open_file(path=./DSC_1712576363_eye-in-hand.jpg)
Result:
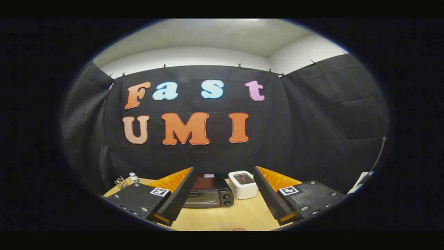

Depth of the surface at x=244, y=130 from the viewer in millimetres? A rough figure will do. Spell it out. Eight hundred thirty-three millimetres.
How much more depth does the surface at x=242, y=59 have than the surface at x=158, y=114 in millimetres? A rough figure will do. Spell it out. Three hundred seventy millimetres.
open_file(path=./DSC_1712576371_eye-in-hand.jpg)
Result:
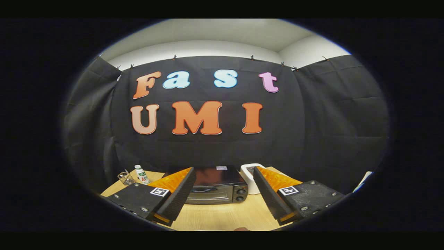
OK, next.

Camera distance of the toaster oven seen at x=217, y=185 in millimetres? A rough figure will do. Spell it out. Three hundred sixty-two millimetres.
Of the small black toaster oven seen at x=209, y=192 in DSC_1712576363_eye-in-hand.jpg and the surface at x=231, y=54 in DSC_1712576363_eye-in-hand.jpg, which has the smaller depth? The small black toaster oven seen at x=209, y=192 in DSC_1712576363_eye-in-hand.jpg.
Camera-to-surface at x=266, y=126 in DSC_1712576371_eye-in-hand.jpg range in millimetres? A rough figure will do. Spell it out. Seven hundred sixty-three millimetres.
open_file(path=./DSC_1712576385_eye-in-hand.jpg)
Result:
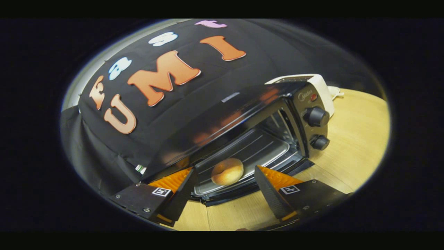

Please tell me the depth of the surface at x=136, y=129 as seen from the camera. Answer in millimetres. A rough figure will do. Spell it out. Five hundred seventy-nine millimetres.
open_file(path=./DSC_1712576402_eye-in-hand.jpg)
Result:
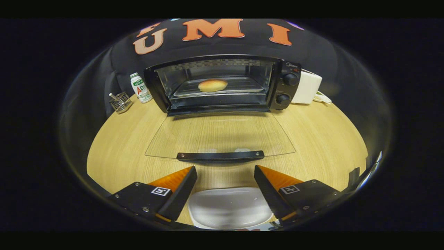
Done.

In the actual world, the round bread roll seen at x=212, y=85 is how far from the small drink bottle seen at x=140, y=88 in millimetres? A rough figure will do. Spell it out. Three hundred seventy-four millimetres.
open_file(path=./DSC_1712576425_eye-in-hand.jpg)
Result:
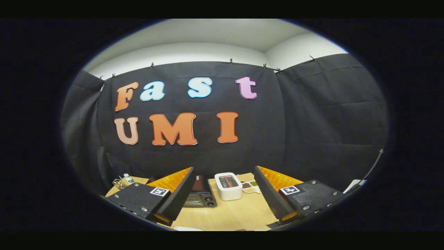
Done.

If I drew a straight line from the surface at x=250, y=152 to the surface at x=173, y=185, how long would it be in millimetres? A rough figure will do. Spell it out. Eight hundred forty millimetres.
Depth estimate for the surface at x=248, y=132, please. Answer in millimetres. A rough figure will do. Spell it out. Eight hundred eleven millimetres.
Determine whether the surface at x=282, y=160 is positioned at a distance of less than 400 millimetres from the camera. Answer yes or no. No.
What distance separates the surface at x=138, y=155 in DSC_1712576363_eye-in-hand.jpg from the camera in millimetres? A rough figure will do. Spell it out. Seven hundred forty millimetres.
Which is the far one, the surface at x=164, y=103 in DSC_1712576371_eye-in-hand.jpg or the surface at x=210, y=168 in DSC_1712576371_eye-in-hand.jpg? The surface at x=164, y=103 in DSC_1712576371_eye-in-hand.jpg.
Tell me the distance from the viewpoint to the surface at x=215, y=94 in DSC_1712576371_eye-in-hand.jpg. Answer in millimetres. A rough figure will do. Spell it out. Seven hundred seventy-nine millimetres.
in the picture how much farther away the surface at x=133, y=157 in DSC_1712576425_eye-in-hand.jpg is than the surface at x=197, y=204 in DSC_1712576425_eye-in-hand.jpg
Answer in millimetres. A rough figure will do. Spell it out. Three hundred thirty-nine millimetres.
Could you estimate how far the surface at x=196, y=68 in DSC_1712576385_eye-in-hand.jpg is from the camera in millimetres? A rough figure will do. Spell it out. Five hundred two millimetres.
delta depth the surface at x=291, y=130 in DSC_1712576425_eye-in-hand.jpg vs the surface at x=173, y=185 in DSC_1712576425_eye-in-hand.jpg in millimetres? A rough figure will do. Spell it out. Six hundred five millimetres.
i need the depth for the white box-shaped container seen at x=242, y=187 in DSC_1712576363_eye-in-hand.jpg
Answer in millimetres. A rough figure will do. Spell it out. Four hundred twenty-one millimetres.
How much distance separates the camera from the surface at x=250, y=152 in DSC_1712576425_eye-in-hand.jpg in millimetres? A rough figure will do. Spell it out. Eight hundred twenty-two millimetres.
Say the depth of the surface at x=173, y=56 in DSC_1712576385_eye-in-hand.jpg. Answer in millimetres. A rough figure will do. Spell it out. Four hundred forty-four millimetres.
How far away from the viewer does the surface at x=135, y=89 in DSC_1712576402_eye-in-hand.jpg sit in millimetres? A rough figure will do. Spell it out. Three hundred thirty-one millimetres.
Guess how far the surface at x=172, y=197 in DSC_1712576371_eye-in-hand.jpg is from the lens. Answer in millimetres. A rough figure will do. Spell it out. Sixty-six millimetres.
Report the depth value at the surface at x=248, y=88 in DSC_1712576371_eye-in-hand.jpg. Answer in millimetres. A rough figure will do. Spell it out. Seven hundred sixty-five millimetres.
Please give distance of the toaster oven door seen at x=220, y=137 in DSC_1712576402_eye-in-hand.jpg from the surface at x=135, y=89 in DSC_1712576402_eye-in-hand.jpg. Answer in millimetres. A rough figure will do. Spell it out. Four hundred fifty-five millimetres.
